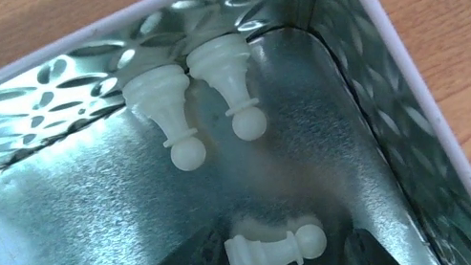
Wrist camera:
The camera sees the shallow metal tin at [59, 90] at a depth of 7.0 cm.
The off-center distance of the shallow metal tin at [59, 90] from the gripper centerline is 4.3 cm left.
